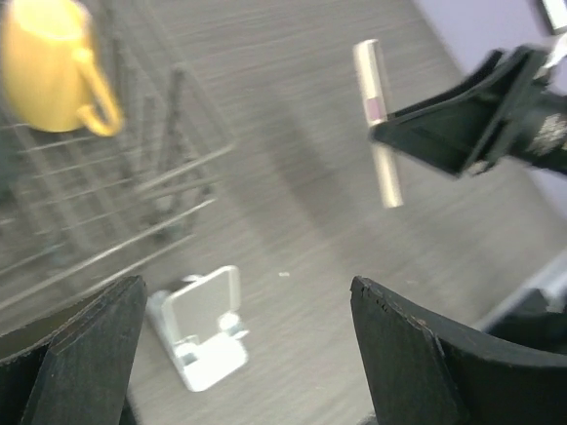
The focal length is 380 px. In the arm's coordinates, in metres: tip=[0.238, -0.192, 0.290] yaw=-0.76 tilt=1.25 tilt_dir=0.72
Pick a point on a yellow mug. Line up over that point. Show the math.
Yellow mug: at (54, 80)
Where the gripper would land: (182, 336)
Error right in the picture ≈ -0.128 m
Error up in the picture ≈ 0.201 m
Picture right, in the arm's axes = (cos(yaw), sin(yaw)) = (cos(-0.76), sin(-0.76)) = (0.725, -0.689)
Picture up, in the arm's axes = (-sin(yaw), cos(yaw)) = (0.689, 0.725)
Move = error right × picture right + error up × picture up = -0.128 × (0.725, -0.689) + 0.201 × (0.689, 0.725) = (0.046, 0.234) m
Target = tip + move = (0.238, -0.192) + (0.046, 0.234) = (0.284, 0.042) m
Length of the move = √(0.046² + 0.234²) = 0.238 m
Already lined up (within 0.02 m)? 0.238 ≥ 0.02, so no
